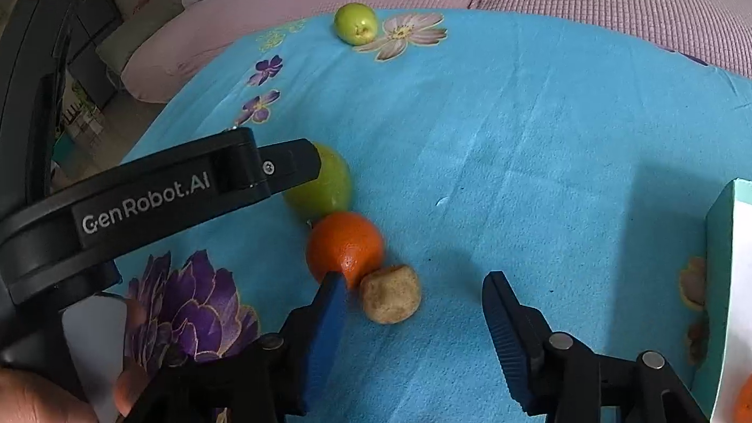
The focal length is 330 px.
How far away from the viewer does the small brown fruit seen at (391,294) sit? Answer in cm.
about 12.1 centimetres
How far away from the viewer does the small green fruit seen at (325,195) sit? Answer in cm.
about 15.4 centimetres
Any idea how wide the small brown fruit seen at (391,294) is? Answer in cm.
about 2.4 centimetres
